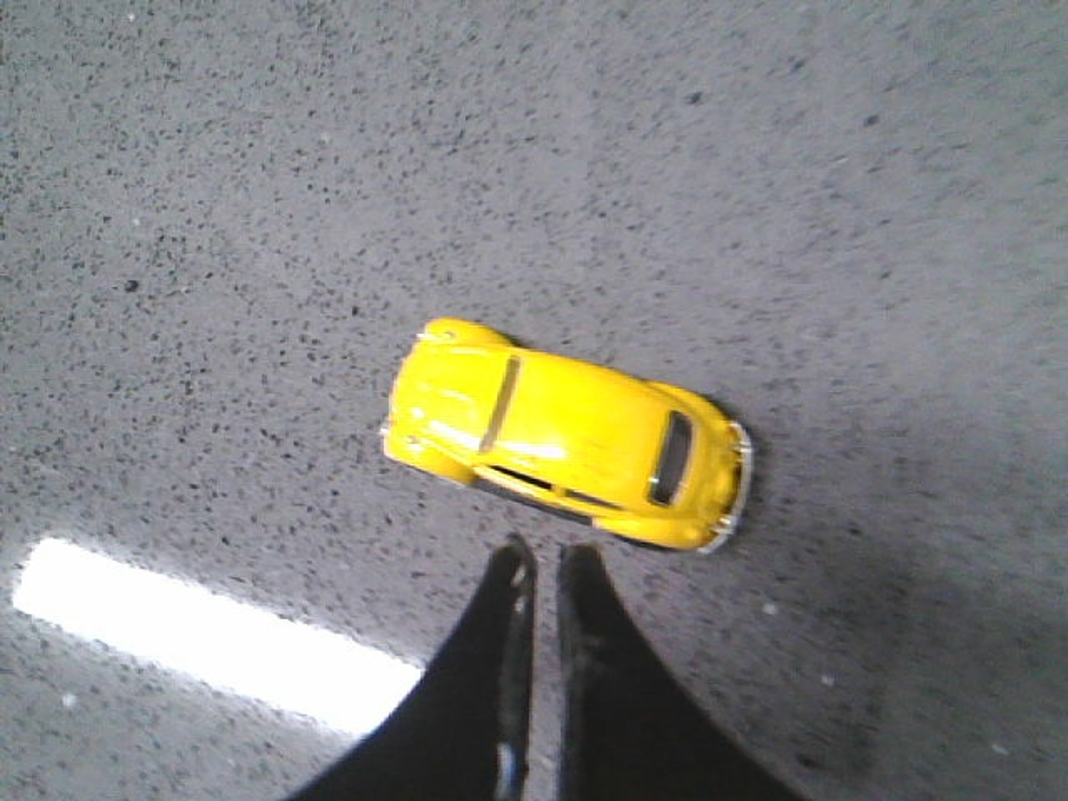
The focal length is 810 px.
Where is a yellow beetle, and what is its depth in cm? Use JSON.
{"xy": [631, 454], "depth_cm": 22.3}
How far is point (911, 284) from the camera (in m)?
0.267
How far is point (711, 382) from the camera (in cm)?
26.2
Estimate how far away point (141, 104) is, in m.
0.299
